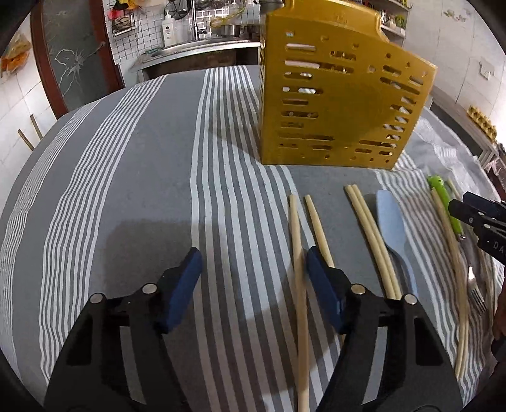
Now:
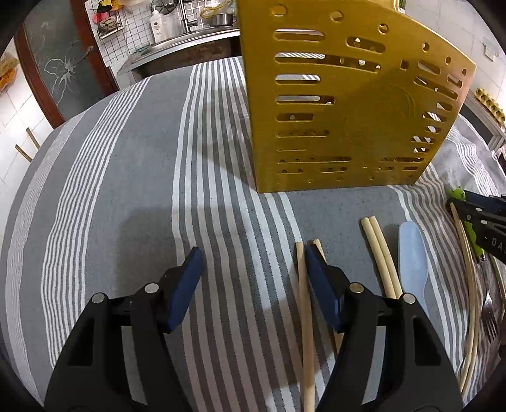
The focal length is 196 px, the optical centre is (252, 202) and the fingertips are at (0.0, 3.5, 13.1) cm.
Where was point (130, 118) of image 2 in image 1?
[148, 108]
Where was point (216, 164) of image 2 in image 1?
[229, 143]
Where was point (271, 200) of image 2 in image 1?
[273, 170]
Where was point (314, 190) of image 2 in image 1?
[307, 165]
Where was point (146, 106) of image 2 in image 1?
[164, 98]
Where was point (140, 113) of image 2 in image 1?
[158, 104]
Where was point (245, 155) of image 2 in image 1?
[252, 138]
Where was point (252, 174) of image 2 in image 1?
[258, 151]
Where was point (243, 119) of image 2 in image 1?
[251, 113]
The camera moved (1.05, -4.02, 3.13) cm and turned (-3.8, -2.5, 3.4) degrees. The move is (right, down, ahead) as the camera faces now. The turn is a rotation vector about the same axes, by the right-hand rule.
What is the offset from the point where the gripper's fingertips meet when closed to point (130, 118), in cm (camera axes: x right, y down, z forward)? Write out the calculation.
Same point in image 1: (148, 108)
Lens distortion: too large to triangulate
Estimated depth ≈ 21.8 cm
Right of the camera ≈ -17.3 cm
Down from the camera ≈ -11.8 cm
From the fingertips = (right, down, depth) - fingertips = (-17.3, -11.8, 21.8) - (0.0, 3.5, 13.1) = (-17.3, -15.3, 8.7) cm
Between the fingers? no
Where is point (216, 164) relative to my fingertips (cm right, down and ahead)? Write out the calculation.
Same point in image 1: (229, 143)
Lens distortion: small
With the camera's turn undone = (229, 143) rotated by (3.8, 2.5, -3.4) degrees = (233, 130)
Disparity in y = 130 - 164 = -34 px
Pixels from centre = 130 - 202 = -72 px
Depth = (focal length * move down - pixels from centre * move ahead) / disparity = (196 * (-4.02) - (-72) * 3.13) / (-34) = (-787.92 - (-225.36)) / (-34) = -562.56 / (-34) = 16.5 cm
Right of the camera ≈ -3.2 cm
Down from the camera ≈ -3.3 cm
From the fingertips = (right, down, depth) - fingertips = (-3.2, -3.3, 16.5) - (0.0, 3.5, 13.1) = (-3.2, -6.8, 3.4) cm
Between the fingers? no
